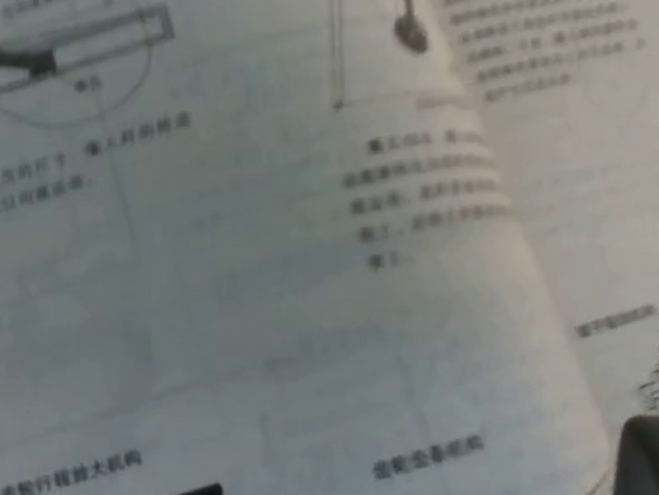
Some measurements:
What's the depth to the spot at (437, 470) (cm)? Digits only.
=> 19.8
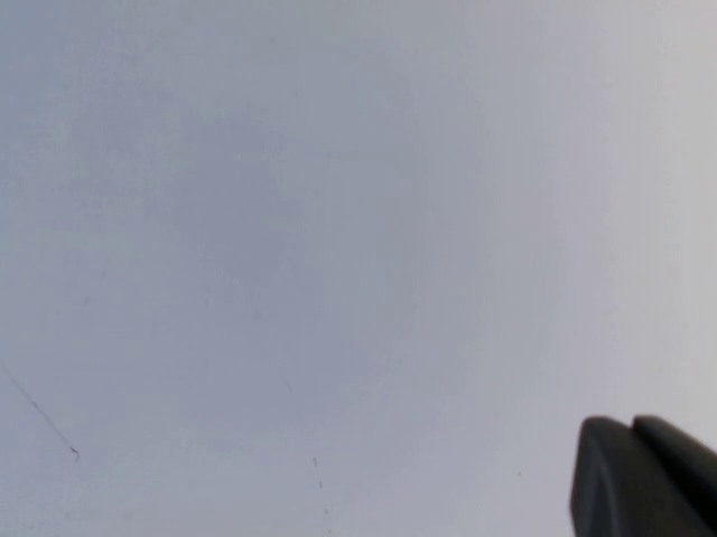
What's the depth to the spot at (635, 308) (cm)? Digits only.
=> 53.4
